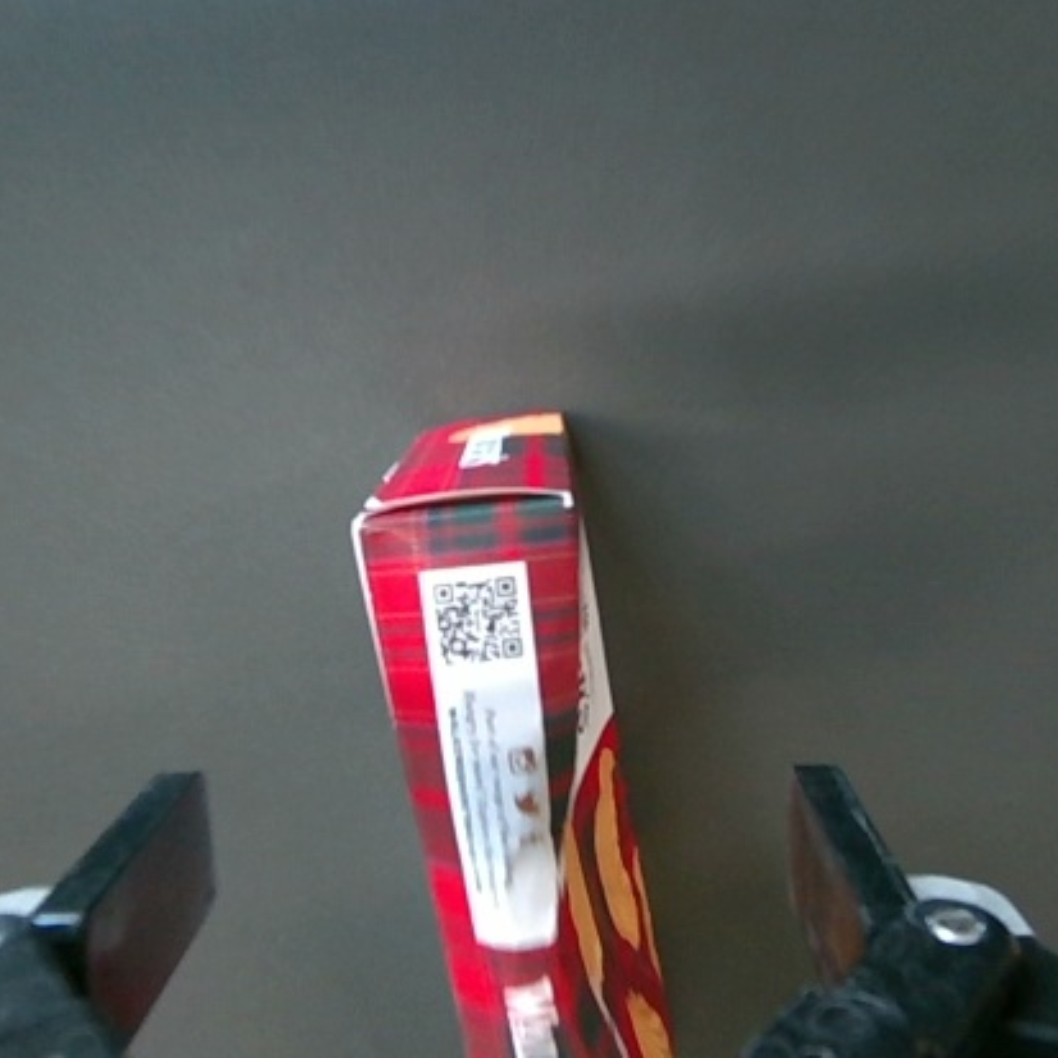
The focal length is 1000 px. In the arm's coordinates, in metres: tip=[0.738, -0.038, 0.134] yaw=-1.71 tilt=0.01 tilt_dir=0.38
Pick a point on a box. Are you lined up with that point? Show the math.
Box: at (503, 751)
Going straight down, the gripper lands at: (501, 713)
Error right in the picture ≈ 0.000 m
Error up in the picture ≈ -0.007 m
Picture right, in the arm's axes = (cos(yaw), sin(yaw)) = (cos(-1.71), sin(-1.71)) = (-0.139, -0.990)
Picture up, in the arm's axes = (-sin(yaw), cos(yaw)) = (0.990, -0.139)
Move = error right × picture right + error up × picture up = 0.000 × (-0.139, -0.990) + (-0.007) × (0.990, -0.139) = (-0.007, 0.001) m
New position = tip + move = (0.738, -0.038) + (-0.007, 0.001) = (0.731, -0.037) m
Length of the move = √((-0.007)² + 0.001²) = 0.007 m
Lined up (within 0.02 m)? 0.007 < 0.02, so yes
